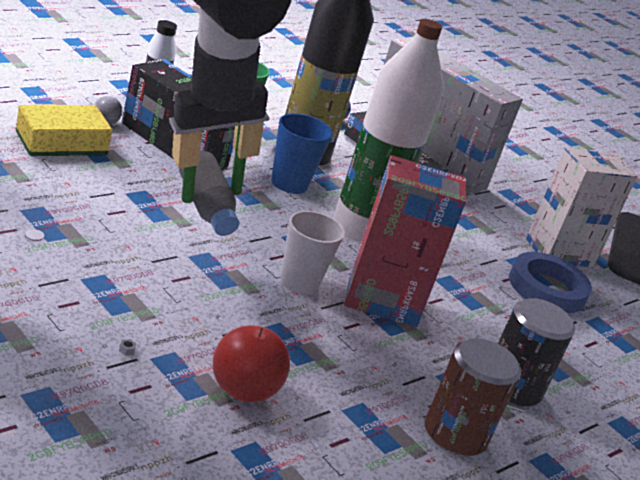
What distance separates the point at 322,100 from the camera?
1.594 meters

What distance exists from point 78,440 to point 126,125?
0.665 metres

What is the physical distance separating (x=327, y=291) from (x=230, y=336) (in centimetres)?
26.5

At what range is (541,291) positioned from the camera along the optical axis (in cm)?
146.9

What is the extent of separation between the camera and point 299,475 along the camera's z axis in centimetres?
108.0

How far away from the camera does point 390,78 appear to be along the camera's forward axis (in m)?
1.388

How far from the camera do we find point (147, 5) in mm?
2020

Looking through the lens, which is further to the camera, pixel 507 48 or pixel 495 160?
pixel 507 48

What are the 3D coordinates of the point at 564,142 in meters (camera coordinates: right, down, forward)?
(0.449, -0.179, 2.000)

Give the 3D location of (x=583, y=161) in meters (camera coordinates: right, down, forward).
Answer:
(0.371, -0.110, 1.531)

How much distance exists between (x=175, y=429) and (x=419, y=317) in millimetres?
386

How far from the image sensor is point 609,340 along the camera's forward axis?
1454mm

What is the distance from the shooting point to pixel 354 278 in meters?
1.332

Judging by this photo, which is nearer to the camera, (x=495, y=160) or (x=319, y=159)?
(x=319, y=159)

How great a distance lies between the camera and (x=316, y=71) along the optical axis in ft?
5.167

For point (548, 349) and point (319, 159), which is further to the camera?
point (319, 159)

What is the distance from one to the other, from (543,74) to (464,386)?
1.302 m
